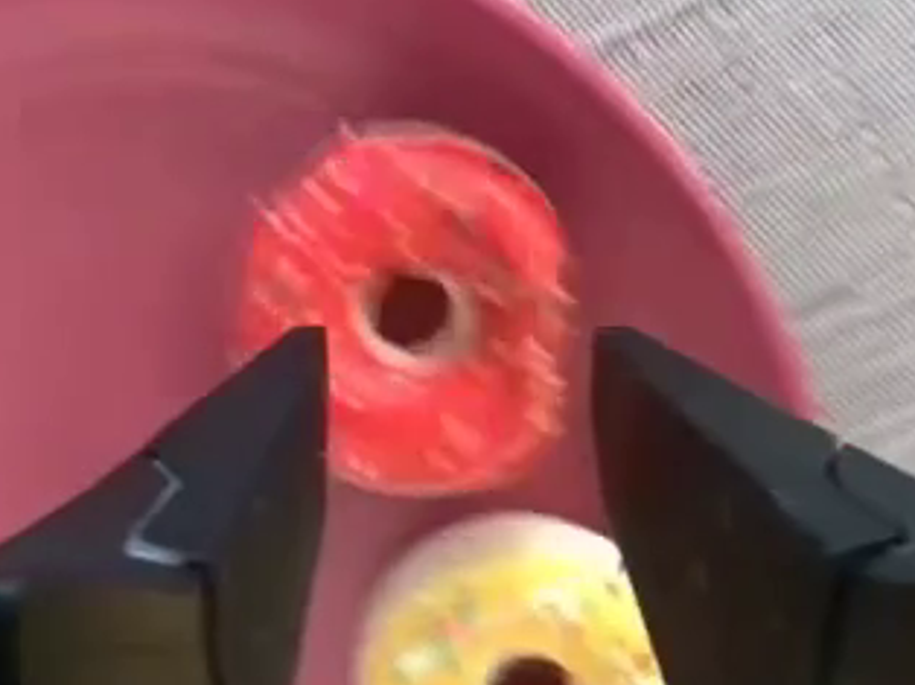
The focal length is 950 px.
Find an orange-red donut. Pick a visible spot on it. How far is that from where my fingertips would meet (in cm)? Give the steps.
Where the fingertips would meet: pixel (477, 384), depth ~ 10.9 cm
Orange-red donut: pixel (409, 249), depth ~ 13.3 cm
Ahead = object depth - fingertip depth = 13.3 - 10.9 = 2.4 cm
Right of the fingertips ~ -0.7 cm
Down from the fingertips ~ -1.5 cm
Distance = sqrt(ahead**2 + right**2 + down**2) = sqrt(2.4**2 + (-0.7)**2 + (-1.5)**2) = 2.9 cm
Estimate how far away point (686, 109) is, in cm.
14.8
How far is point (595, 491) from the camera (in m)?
0.14
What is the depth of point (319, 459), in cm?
9.5
